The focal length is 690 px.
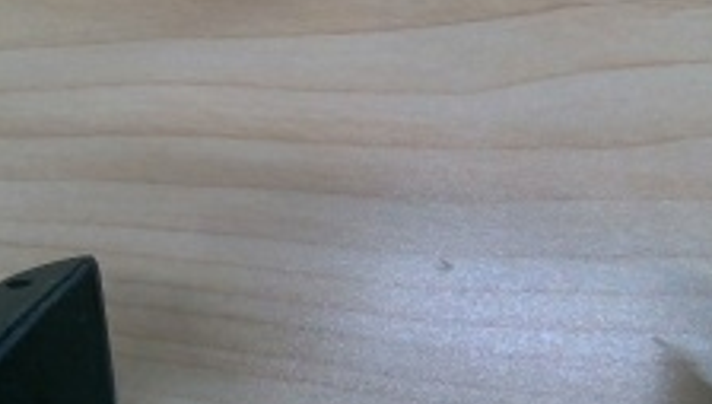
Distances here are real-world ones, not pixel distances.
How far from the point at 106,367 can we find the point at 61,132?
0.157 feet

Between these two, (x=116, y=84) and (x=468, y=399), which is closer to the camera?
(x=468, y=399)

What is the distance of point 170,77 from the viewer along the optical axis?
0.13 meters

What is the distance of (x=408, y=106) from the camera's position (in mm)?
124

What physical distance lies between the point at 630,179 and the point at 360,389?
0.06 m

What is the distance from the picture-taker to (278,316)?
0.339 feet

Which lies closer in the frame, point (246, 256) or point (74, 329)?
point (74, 329)

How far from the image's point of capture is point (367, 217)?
0.368ft

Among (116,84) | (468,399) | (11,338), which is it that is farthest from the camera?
(116,84)

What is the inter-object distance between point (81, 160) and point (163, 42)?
0.03 meters

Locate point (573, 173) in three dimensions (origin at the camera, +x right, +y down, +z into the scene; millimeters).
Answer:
(37, -5, 117)

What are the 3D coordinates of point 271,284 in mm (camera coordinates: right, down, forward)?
(-13, 13, 106)

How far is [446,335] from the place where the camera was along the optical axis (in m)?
0.10

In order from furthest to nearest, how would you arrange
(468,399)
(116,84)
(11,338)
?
(116,84) → (468,399) → (11,338)

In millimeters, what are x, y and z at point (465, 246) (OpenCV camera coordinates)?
(17, 7, 110)

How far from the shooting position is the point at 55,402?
0.242 feet

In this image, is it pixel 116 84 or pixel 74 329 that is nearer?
pixel 74 329

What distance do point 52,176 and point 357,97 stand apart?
5.4 cm

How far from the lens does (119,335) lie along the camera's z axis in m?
0.10

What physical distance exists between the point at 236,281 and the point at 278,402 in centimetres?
2.0

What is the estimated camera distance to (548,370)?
0.10 metres

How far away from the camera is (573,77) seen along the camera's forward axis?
5.01 inches
